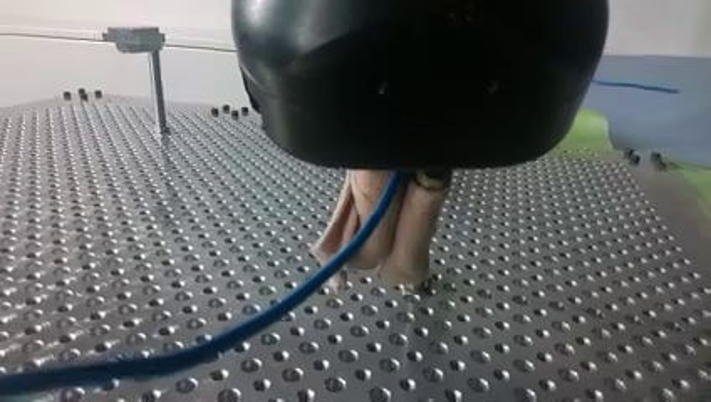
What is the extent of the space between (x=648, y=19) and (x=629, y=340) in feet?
3.497

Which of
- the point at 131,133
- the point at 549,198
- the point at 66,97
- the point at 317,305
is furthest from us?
the point at 66,97

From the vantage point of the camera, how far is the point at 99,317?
26.4 cm

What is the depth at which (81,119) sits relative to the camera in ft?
2.060

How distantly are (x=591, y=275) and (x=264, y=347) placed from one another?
8.37 inches

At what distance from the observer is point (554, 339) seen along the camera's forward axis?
262mm

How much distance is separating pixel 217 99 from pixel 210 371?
1068 mm

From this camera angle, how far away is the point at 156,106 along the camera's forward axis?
1.897 ft

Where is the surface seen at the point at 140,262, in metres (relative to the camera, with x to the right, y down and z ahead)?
(-0.136, 0.028, 0.313)

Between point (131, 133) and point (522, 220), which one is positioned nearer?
point (522, 220)

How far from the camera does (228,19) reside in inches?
53.55

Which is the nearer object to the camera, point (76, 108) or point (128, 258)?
point (128, 258)

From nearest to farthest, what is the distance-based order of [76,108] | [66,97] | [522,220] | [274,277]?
[274,277] < [522,220] < [76,108] < [66,97]

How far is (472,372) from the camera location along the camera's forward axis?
0.236 m

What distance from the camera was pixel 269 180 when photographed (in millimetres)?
460

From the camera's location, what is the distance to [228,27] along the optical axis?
1369mm

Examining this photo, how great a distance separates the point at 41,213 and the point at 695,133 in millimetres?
770

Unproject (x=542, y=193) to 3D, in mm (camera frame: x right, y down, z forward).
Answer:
(170, -22, 478)

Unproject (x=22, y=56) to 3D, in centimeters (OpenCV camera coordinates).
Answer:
(-85.6, -40.7, 128.6)

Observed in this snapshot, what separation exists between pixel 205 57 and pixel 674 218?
3.394 ft

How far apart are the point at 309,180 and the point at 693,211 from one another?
1.115ft

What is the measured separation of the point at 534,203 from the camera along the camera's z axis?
1.480 feet

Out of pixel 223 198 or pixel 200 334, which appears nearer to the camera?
pixel 200 334
